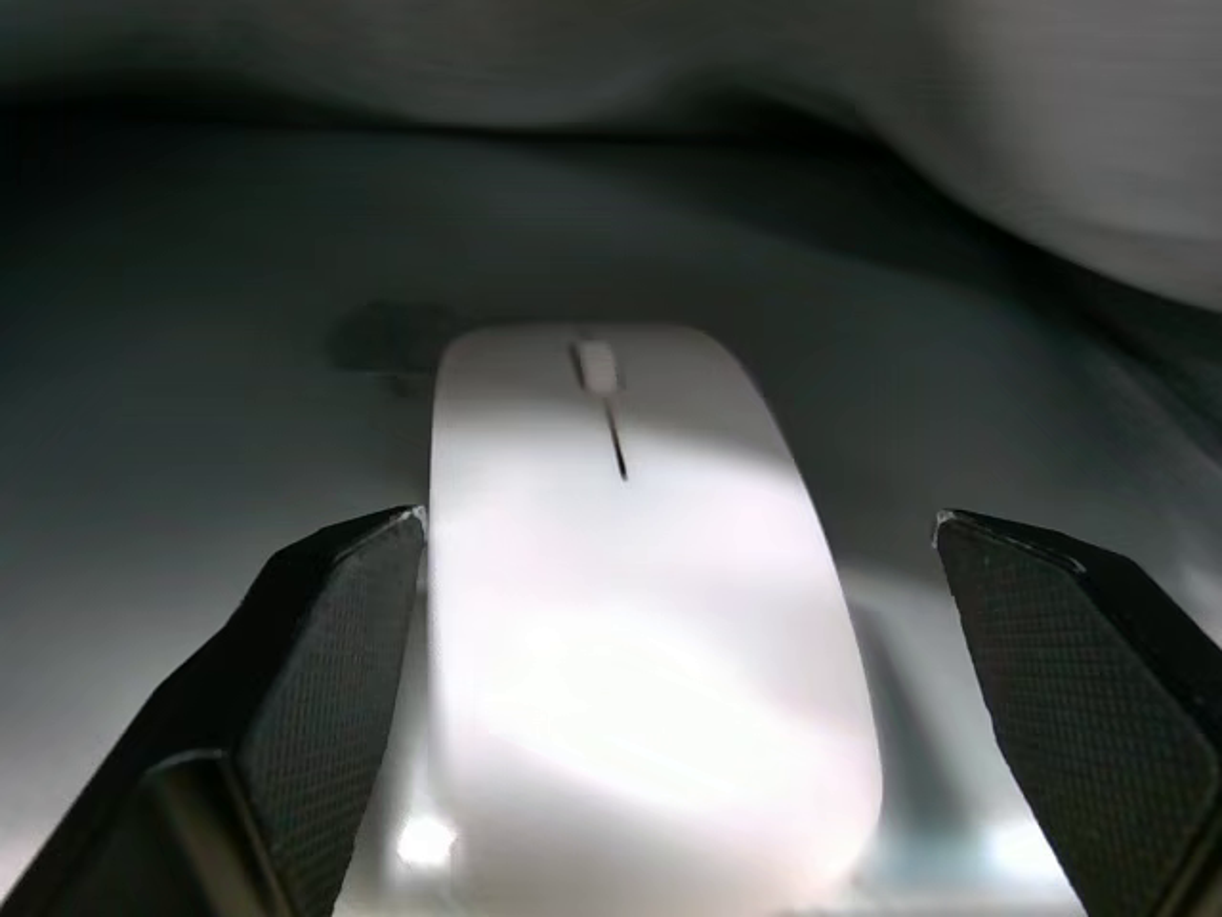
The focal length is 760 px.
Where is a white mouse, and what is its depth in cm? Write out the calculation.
Pixel: (632, 593)
Opposite edges: (428, 625), (848, 616)
Span in pixels = sqrt((848 - 428)^2 + (625 - 616)^2) = 420 px
Real span: about 5.2 cm
Distance from the camera = focal length * real span / span in pixels = 760 * 5.2 / 420 = 9.4 cm
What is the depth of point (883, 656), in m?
0.122
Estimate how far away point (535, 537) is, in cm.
9.6
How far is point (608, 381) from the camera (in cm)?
11.7
